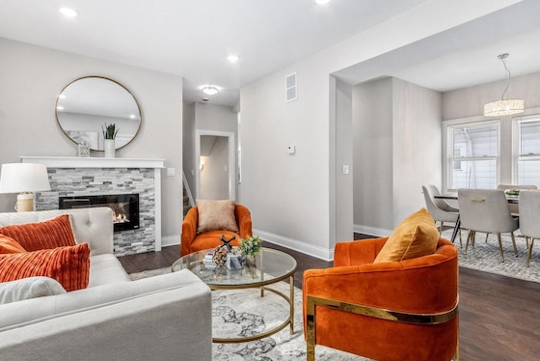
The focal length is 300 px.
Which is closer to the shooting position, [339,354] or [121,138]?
[339,354]

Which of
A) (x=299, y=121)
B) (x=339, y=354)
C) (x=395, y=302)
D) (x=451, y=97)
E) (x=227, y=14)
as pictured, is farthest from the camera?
(x=451, y=97)

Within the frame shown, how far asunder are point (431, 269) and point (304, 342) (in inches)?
39.8

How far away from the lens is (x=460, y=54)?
4.24 metres

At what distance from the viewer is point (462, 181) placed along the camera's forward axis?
6085 millimetres

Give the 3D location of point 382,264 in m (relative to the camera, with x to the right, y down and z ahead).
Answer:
(0.51, 0.38, 1.36)

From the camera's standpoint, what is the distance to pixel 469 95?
582 centimetres

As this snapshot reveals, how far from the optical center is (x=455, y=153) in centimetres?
616

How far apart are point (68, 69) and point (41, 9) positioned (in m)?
1.09

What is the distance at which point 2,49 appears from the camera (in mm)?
3371

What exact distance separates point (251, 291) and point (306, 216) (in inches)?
63.7

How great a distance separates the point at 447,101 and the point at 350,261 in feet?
18.4

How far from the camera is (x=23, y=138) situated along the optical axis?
139 inches

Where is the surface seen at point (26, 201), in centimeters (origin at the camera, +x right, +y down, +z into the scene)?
(-239, 20, 292)

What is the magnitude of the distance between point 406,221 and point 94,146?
3.91 metres

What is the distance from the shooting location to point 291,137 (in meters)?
4.25

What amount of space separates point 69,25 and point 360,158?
15.3 feet

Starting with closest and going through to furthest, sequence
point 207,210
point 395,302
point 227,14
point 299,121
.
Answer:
point 395,302, point 227,14, point 207,210, point 299,121

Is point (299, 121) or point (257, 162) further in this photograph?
point (257, 162)

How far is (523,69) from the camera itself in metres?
4.81

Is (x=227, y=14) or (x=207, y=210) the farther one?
(x=207, y=210)

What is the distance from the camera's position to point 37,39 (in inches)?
133

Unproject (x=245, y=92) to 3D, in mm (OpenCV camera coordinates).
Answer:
(-428, -1541, 5181)
